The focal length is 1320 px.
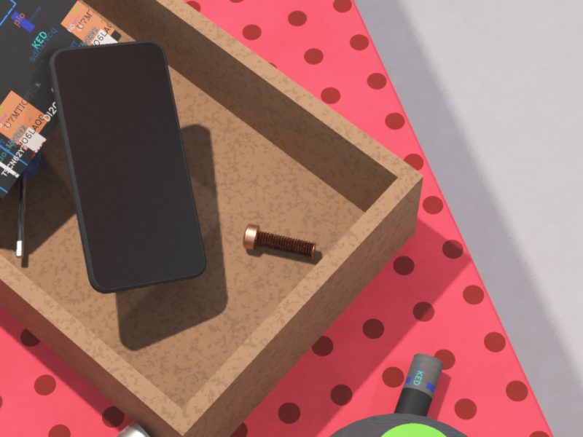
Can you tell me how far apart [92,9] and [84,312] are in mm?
221

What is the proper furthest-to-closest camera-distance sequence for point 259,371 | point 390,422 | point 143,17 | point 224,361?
point 143,17 > point 224,361 > point 259,371 > point 390,422

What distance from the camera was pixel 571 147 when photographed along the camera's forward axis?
164.7 centimetres

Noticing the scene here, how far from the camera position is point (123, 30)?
87.7 centimetres

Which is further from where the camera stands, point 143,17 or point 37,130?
point 143,17

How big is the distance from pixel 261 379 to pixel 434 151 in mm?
949

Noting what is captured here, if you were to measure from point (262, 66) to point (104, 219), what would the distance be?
0.13 meters

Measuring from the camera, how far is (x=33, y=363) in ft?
2.56

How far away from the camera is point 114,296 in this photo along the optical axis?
0.79 m

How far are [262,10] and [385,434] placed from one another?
50.2 cm

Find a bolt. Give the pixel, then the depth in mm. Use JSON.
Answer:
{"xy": [276, 242], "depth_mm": 796}

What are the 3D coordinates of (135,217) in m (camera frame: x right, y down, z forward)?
(-0.089, -0.001, 0.751)

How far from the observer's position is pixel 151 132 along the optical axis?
2.507ft

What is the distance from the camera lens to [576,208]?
160.9 cm

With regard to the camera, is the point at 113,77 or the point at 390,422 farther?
the point at 113,77

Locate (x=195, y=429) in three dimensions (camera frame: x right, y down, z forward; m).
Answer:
(-0.050, 0.111, 0.692)

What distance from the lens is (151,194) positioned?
2.485 ft

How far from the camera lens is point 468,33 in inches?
67.90
